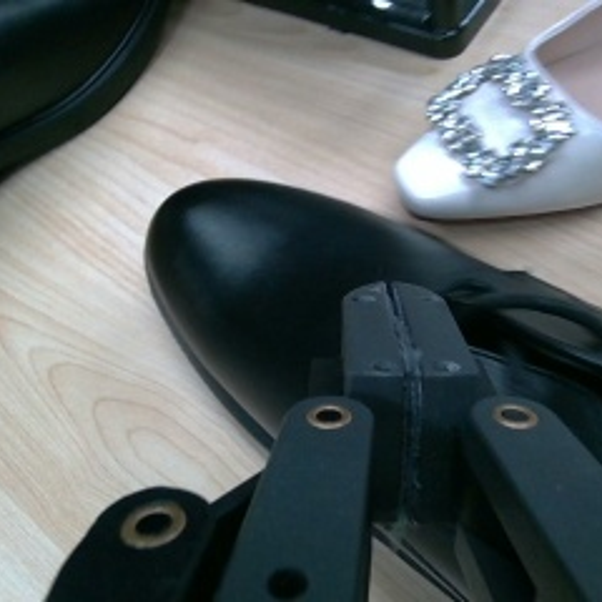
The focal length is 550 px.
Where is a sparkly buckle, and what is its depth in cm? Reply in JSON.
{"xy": [492, 166], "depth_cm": 19.9}
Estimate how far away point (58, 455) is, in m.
0.216
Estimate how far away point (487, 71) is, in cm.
21.3
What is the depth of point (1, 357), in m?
0.241
